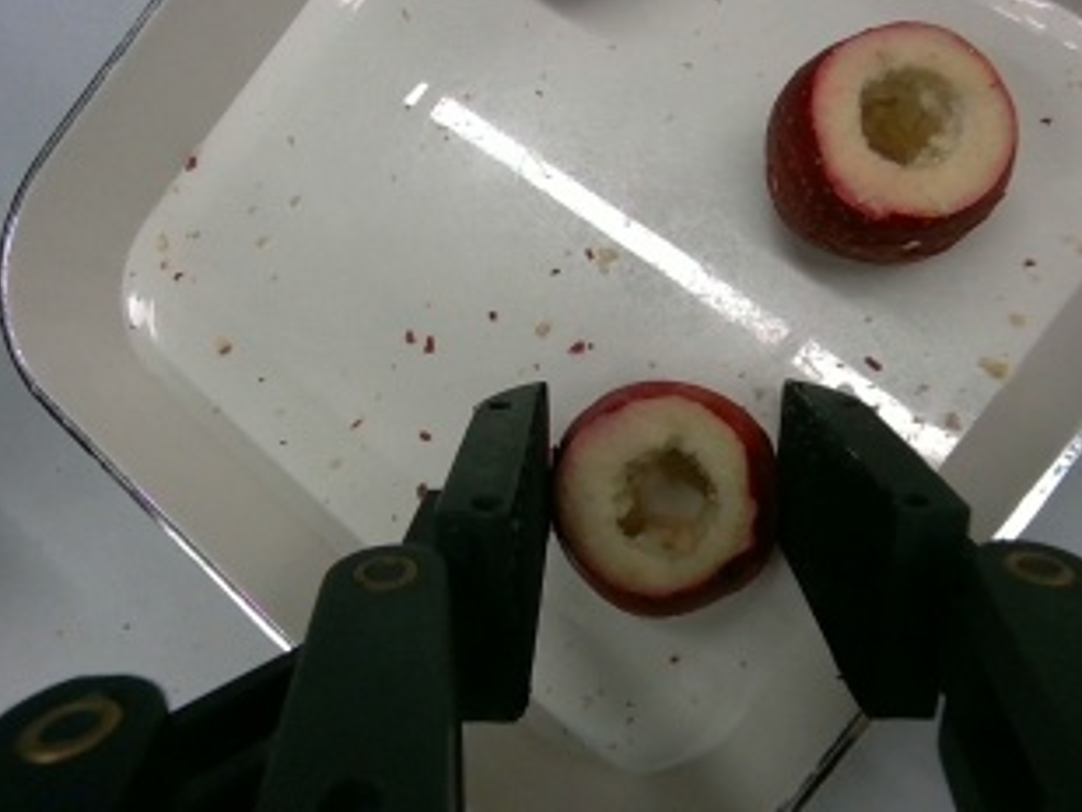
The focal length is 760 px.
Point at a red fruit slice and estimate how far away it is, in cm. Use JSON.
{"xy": [667, 449], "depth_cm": 8.3}
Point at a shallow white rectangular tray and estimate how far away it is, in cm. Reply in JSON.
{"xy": [393, 197], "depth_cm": 12.9}
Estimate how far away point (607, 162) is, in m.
0.12
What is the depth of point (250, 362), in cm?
13.1
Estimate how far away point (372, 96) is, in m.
0.13
